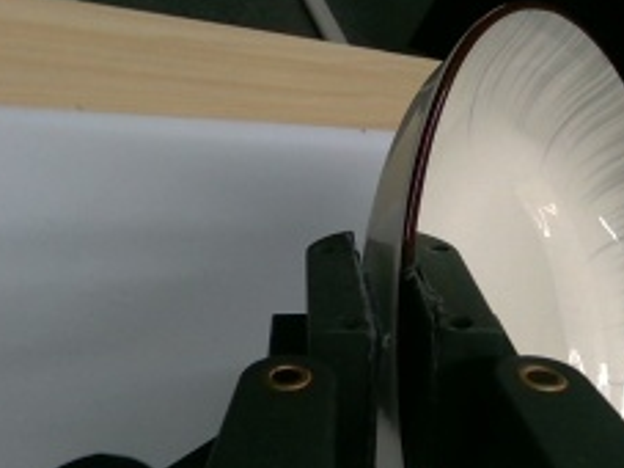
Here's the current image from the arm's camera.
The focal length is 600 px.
point [147, 139] depth: 24 cm.
which nearer the plate @ [553, 257] or point [287, 345]: Point [287, 345].
